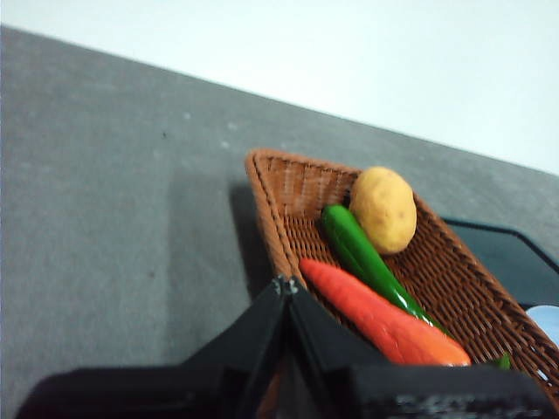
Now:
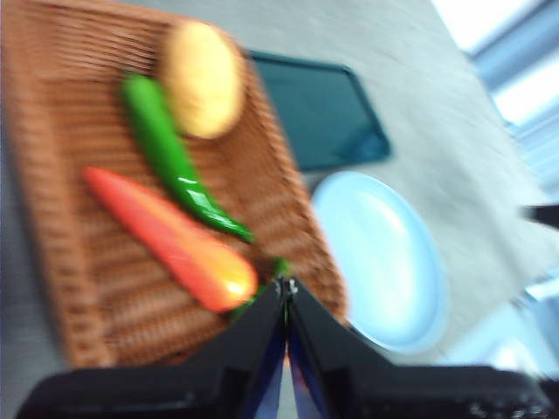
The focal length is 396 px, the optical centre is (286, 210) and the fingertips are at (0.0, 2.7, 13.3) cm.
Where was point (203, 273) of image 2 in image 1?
[417, 344]
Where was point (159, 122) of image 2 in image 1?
[356, 232]
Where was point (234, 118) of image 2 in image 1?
[414, 235]
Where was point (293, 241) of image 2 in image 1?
[512, 344]
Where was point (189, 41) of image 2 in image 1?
[375, 175]
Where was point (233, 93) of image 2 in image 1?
[412, 213]
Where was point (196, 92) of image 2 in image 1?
[385, 207]
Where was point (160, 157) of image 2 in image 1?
[359, 257]
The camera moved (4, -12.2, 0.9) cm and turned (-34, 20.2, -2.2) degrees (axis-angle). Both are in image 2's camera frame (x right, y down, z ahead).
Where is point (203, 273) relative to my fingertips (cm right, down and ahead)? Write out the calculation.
In image 1: (417, 344)
Lens distortion: small
With the camera's turn undone = (417, 344) rotated by (34, -20.2, 2.2) degrees = (268, 101)
Shift in y = 101 − 273 = -172 px
Pixels from centre = 101 − 210 = -109 px
Depth = (focal length × move down − pixels from centre × move ahead) / shift = (396 × (-12.2) − (-109) × 0.9) / (-172) = (-4831.2 − (-98.1)) / (-172) = -4733.1 / (-172) = 27.5 cm
Right of the camera = (x − centre x) × depth / focal length = (203 − 286) × 27.5 / 396 = -5.8 cm
Down from the camera = (y − centre y) × depth / focal length = (273 − 210) × 27.5 / 396 = 4.4 cm
Offset = (right, down, depth) − fingertips = (-5.8, 4.4, 27.5) − (0.0, 2.7, 13.3) = (-5.8, 1.7, 14.2) cm
Between the fingers? no
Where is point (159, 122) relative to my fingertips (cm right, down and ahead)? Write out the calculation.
In image 1: (356, 232)
Lens distortion: small
With the camera's turn undone = (356, 232) rotated by (34, -20.2, 2.2) degrees = (214, -29)
Shift in y = -29 − 122 = -151 px
Pixels from centre = -29 − 210 = -239 px
Depth = (focal length × move down − pixels from centre × move ahead) / shift = (396 × (-12.2) − (-239) × 0.9) / (-151) = (-4831.2 − (-215.1)) / (-151) = -4616.1 / (-151) = 30.6 cm
Right of the camera = (x − centre x) × depth / focal length = (159 − 286) × 30.6 / 396 = -9.8 cm
Down from the camera = (y − centre y) × depth / focal length = (122 − 210) × 30.6 / 396 = -6.8 cm
Offset = (right, down, depth) − fingertips = (-9.8, -6.8, 30.6) − (0.0, 2.7, 13.3) = (-9.8, -9.5, 17.3) cm
Between the fingers? no
